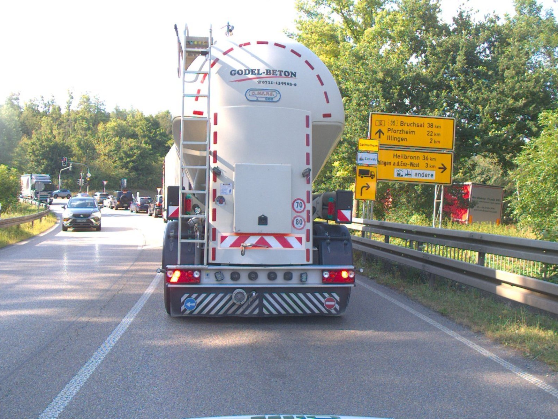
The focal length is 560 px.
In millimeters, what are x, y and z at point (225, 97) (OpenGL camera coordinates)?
(-710, 1405, -7374)

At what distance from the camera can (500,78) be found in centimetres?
2517

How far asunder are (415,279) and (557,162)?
620 cm

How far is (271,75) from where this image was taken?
7.48 meters

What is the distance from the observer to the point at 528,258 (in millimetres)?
8553

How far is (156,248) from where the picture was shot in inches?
728

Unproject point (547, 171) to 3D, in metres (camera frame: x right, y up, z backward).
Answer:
(7.05, 0.95, -15.01)

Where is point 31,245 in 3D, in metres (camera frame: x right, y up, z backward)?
(-8.50, -1.17, -19.15)

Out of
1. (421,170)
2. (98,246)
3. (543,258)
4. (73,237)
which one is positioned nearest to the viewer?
(543,258)

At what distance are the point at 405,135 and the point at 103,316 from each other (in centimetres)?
1275

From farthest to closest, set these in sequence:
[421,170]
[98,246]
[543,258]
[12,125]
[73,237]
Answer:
[12,125] → [73,237] → [98,246] → [421,170] → [543,258]

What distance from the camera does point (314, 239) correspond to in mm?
8343

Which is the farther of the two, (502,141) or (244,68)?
(502,141)

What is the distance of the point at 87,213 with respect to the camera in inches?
1089

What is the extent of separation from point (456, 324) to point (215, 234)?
11.1 ft

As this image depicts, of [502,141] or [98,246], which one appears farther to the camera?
[502,141]

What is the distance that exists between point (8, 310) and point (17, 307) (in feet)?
0.67

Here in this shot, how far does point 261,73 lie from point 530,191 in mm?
11603

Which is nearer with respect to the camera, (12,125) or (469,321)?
(469,321)

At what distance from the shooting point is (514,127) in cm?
2353

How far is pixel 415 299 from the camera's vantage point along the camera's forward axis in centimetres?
933

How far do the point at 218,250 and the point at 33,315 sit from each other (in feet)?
8.90

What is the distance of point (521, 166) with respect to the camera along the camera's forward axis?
16.5m
